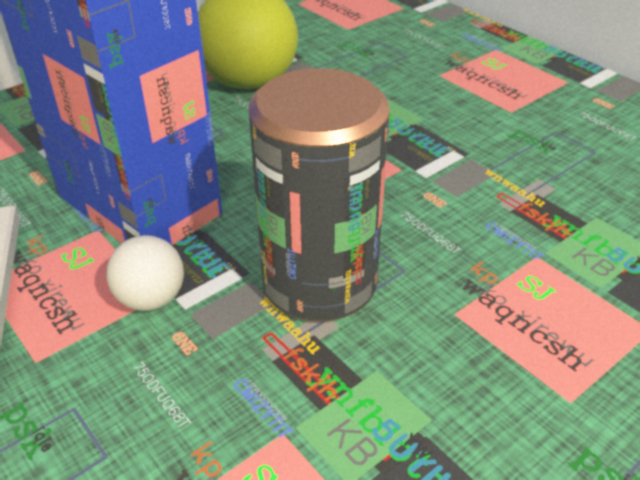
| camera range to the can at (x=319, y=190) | 32.3 centimetres |
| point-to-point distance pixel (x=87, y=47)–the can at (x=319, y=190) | 13.2 centimetres |
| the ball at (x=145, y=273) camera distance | 36.7 centimetres |
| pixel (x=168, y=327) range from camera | 38.5 centimetres |
